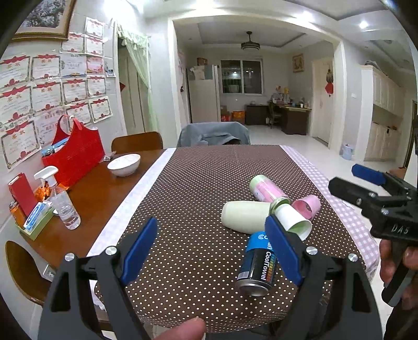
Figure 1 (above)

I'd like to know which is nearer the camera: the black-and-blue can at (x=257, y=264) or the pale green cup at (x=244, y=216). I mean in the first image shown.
black-and-blue can
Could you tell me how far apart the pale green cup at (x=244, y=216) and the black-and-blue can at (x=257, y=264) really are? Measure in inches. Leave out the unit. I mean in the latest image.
4.8
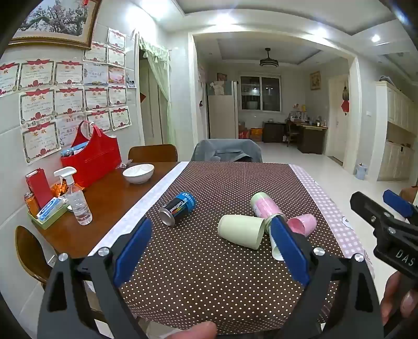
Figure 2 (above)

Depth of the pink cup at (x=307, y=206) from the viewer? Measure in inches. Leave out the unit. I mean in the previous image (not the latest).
13.2
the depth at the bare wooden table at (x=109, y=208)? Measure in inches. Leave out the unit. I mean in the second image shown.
20.8
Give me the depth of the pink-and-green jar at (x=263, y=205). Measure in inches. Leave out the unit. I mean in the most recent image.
16.6
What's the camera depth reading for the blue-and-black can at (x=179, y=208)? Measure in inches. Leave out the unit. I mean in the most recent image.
17.5
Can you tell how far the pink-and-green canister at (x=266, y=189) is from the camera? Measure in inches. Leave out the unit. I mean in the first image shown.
15.8
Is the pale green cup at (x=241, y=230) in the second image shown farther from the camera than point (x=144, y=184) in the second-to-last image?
nope
